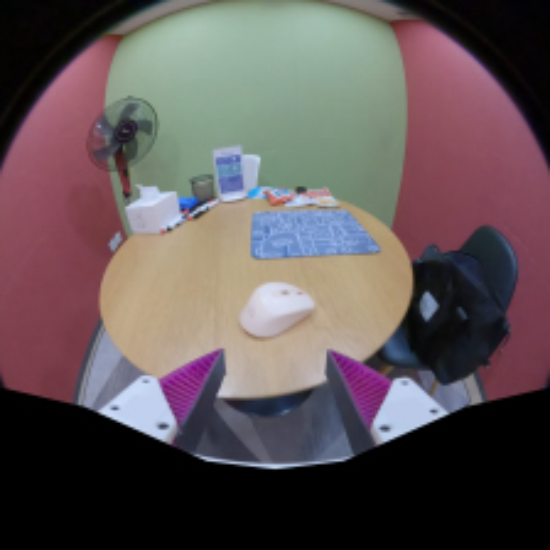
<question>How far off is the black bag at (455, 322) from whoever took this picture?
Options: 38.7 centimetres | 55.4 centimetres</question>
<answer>38.7 centimetres</answer>
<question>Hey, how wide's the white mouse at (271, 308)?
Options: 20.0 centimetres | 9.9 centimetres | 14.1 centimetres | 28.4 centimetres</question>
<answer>9.9 centimetres</answer>
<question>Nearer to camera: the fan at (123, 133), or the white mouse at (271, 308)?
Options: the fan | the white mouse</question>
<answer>the white mouse</answer>
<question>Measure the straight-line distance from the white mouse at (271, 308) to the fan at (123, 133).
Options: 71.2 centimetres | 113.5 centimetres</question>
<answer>113.5 centimetres</answer>
